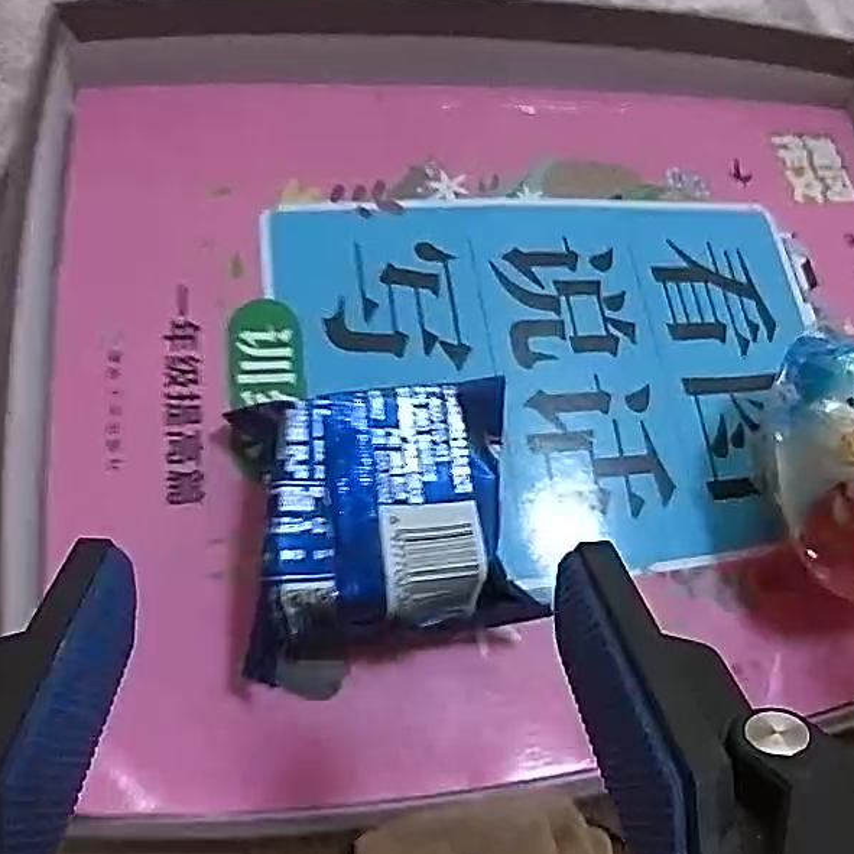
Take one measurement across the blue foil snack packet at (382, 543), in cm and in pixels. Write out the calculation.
Real span ≈ 5.6 cm
Edges: (361, 390), (395, 638)
Span in pixels = √((395 − 361)² + (638 − 390)²) = 250 px
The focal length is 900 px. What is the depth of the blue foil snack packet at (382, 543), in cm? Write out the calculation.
Depth = focal length × real span / span in pixels = 900 × 5.6 / 250 = 20.2 cm
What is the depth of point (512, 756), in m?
0.19
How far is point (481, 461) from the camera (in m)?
0.20
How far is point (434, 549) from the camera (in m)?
0.18
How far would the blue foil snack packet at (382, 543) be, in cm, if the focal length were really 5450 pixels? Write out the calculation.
Depth = focal length × real span / span in pixels = 5450 × 5.6 / 250 = 122.1 cm
